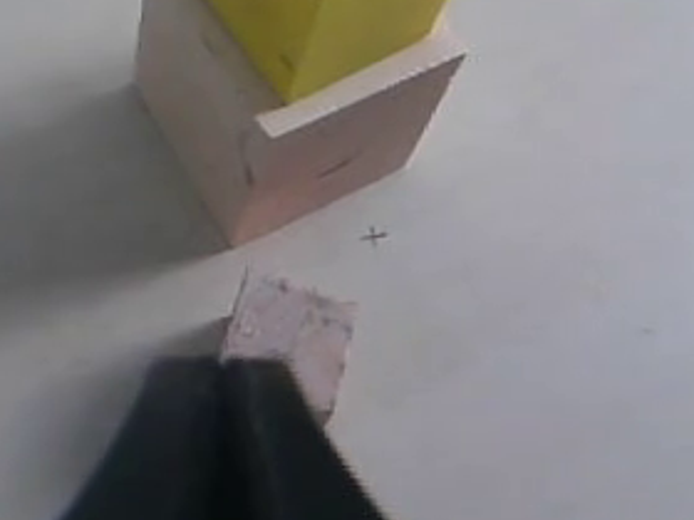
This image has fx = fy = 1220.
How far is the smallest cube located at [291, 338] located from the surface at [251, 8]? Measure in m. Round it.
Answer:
0.10 meters
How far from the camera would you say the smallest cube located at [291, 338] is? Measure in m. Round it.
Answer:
0.39 meters
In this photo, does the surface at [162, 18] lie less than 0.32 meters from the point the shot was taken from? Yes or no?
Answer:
No
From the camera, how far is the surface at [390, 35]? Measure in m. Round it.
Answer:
0.38 meters
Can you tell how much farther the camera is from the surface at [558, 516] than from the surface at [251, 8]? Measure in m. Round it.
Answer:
0.06 meters
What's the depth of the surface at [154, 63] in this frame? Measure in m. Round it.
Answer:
0.43 meters
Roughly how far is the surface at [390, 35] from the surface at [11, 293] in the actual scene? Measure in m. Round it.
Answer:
0.16 meters
